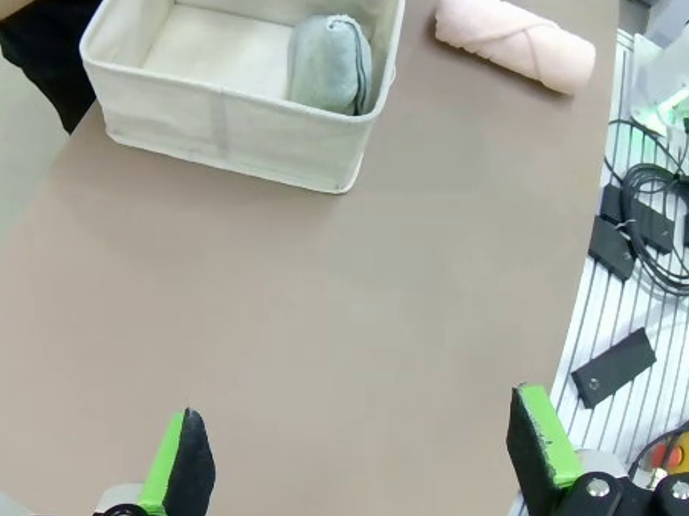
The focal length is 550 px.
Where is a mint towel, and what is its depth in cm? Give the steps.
Location: (333, 57)
Edge pixels: (290, 61), (370, 66)
Apparent size = √((370 - 290)² + (66 - 61)²) = 80 px
Actual size ≈ 7.4 cm
Distance from the camera = focal length · actual size / apparent size = 550 · 7.4 / 80 = 50.9 cm
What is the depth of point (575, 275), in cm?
58.9
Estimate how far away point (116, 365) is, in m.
0.508
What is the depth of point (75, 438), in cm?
48.2
